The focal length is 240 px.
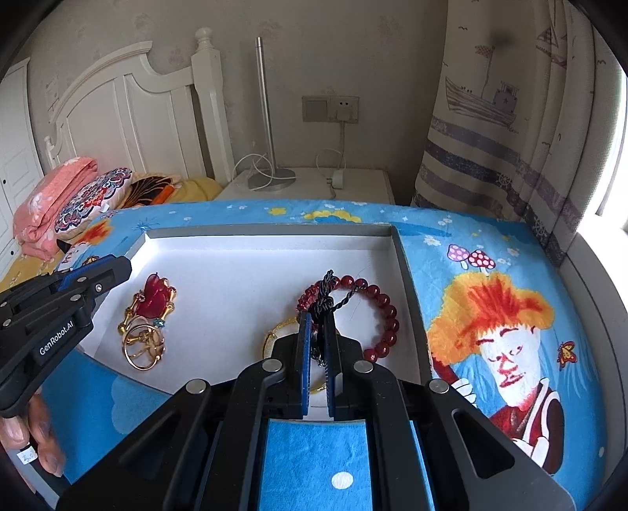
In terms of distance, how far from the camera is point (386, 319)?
177mm

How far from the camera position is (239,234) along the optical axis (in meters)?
0.240

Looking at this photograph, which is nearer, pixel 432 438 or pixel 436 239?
pixel 432 438

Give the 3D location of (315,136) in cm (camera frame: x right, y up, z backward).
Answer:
(-0.1, 39.6, -71.2)

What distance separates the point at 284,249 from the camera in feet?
0.797

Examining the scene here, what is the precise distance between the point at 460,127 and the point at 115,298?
1.992ft

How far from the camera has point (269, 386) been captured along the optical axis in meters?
0.070

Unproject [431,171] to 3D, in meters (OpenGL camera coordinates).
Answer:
(0.253, 0.192, -0.460)

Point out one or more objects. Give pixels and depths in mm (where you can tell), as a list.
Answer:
- shallow tray [408,283]: 175 mm
- dark red bead bracelet [390,311]
- bedspread [491,244]: 244 mm

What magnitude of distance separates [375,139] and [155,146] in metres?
0.827

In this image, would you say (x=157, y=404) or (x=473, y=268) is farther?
(x=473, y=268)

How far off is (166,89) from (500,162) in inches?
39.46

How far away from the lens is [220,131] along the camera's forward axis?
0.674 meters

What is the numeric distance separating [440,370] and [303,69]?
78.4 cm

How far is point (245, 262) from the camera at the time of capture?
0.234 metres

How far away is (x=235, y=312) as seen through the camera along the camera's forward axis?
191 millimetres

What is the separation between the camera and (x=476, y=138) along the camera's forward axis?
34.9 cm
